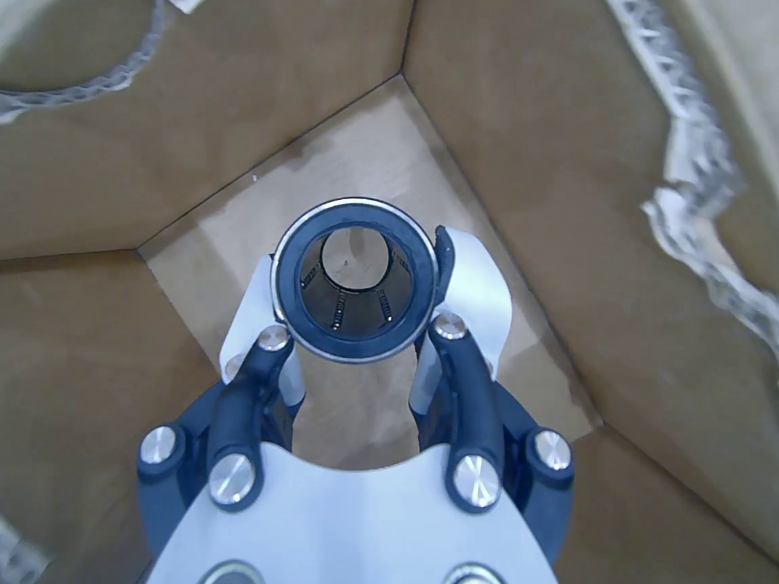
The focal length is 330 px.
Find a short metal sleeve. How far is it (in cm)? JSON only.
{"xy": [353, 317], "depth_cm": 11.0}
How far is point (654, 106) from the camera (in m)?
0.070
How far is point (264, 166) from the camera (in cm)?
21.4
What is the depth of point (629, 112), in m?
0.078
